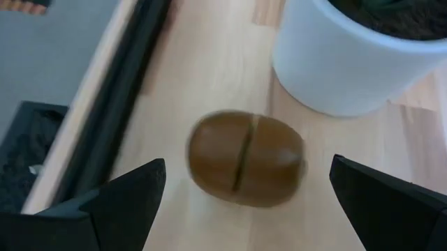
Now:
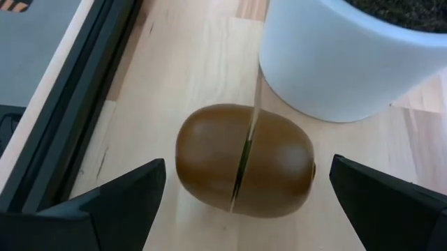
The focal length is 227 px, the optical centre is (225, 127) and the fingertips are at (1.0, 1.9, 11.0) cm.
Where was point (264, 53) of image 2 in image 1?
[277, 57]
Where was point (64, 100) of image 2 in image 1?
[106, 99]
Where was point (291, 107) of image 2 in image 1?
[299, 102]
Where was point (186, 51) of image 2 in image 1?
[208, 53]
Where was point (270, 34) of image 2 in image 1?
[283, 40]
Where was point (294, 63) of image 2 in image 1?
[303, 64]
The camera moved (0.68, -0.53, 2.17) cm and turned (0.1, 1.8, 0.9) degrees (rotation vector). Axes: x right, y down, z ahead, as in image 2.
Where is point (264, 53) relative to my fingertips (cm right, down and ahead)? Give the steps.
Same point in image 1: (277, 57)
Lens distortion: small
Without the rotation = (277, 57) rotated by (-0.1, -1.8, -0.9) degrees = (268, 57)
Shift in x = 268 - 264 = 4 px, too small to triangulate
Estimated depth ~ 14.7 cm
Right of the camera = (x - centre x) * depth / focal length = (264 - 225) * 14.7 / 227 = 2.5 cm
Down from the camera = (y - centre y) * depth / focal length = (53 - 127) * 14.7 / 227 = -4.8 cm
Offset = (right, down, depth) - fingertips = (2.5, -4.8, 14.7) - (1.0, 1.9, 11.0) = (1.5, -6.7, 3.7) cm
Between the fingers? no
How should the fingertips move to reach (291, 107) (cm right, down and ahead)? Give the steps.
Same point in image 1: (299, 102)
Lens distortion: small
Without the rotation = (299, 102) rotated by (-0.1, -1.8, -0.9) degrees = (291, 102)
Shift in y = 102 - 107 = -5 px, too small to triangulate
Estimated depth ~ 14.7 cm
Right of the camera = (x - centre x) * depth / focal length = (291 - 225) * 14.7 / 227 = 4.3 cm
Down from the camera = (y - centre y) * depth / focal length = (107 - 127) * 14.7 / 227 = -1.3 cm
Offset = (right, down, depth) - fingertips = (4.3, -1.3, 14.7) - (1.0, 1.9, 11.0) = (3.3, -3.2, 3.7) cm
Between the fingers? no
